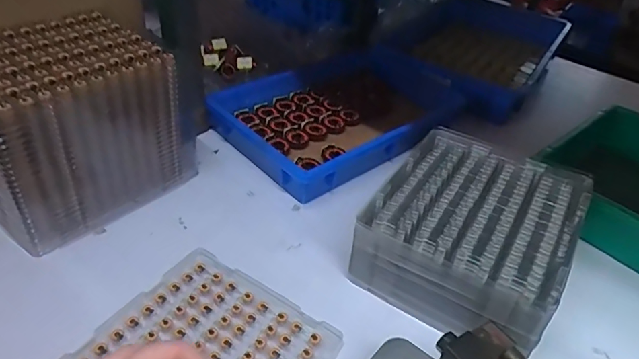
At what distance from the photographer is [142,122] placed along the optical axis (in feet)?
1.984

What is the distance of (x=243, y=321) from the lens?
47.9 centimetres

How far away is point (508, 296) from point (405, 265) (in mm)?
102

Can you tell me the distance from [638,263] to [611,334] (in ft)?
0.305

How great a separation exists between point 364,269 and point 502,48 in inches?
29.99

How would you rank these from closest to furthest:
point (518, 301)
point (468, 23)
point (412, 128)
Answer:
point (518, 301) → point (412, 128) → point (468, 23)

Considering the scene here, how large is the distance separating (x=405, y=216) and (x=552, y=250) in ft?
0.498

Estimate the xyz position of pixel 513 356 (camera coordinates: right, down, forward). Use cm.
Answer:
(16.4, 15.0, 39.1)

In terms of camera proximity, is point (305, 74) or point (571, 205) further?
point (305, 74)

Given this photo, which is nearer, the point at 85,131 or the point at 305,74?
the point at 85,131

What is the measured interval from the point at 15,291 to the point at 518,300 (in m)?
0.535

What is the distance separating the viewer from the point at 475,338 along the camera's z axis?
0.400 metres

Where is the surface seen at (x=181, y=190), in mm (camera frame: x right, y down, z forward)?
(-193, 15, 646)

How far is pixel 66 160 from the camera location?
1.766 ft

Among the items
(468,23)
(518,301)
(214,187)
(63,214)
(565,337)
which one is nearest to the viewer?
(518,301)

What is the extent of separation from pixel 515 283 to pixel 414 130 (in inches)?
13.28

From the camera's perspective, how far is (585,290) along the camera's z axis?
2.124 feet

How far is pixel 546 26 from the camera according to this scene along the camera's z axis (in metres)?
1.095

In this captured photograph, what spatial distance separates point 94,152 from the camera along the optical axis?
567 millimetres

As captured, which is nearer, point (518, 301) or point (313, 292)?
point (518, 301)

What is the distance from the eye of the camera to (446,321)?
47.8cm

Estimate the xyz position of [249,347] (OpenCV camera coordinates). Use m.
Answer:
(-0.070, 0.167, 0.460)

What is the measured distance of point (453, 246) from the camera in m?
0.479
